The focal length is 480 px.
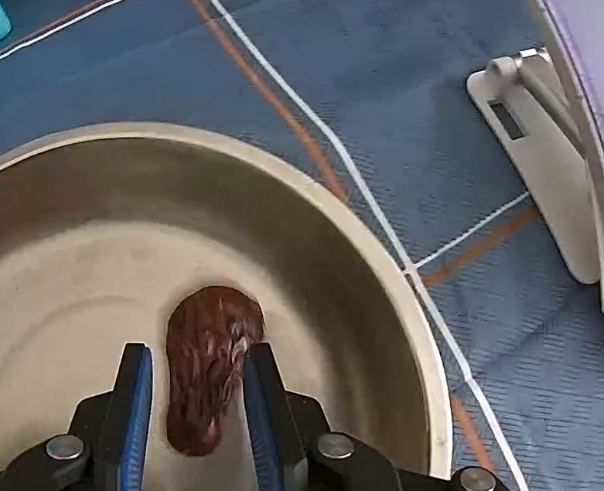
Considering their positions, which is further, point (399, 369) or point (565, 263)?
point (565, 263)

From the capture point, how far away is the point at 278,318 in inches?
6.68

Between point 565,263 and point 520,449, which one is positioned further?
point 565,263

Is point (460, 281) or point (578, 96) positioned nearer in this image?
point (578, 96)

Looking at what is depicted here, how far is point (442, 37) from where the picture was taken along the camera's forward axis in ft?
0.733

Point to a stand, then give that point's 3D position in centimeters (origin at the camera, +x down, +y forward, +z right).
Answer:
(544, 179), at (-2.7, 18.9, 10.9)

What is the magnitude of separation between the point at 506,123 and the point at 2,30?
289mm

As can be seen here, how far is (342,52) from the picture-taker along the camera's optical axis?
0.218m

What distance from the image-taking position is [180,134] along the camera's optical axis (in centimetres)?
16.3

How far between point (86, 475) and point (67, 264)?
128mm

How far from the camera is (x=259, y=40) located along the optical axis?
221mm

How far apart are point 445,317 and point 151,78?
0.561ft

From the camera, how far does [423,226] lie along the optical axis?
0.185m

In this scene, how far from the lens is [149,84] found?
0.210 m

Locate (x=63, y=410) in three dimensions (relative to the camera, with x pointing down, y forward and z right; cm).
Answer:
(6.5, 15.7, -8.9)

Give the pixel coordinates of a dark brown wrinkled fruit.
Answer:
(209, 369)

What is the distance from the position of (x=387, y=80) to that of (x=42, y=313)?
7.29 inches

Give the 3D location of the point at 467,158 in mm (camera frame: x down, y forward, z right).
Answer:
(-36, 197, 74)

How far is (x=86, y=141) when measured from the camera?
163mm
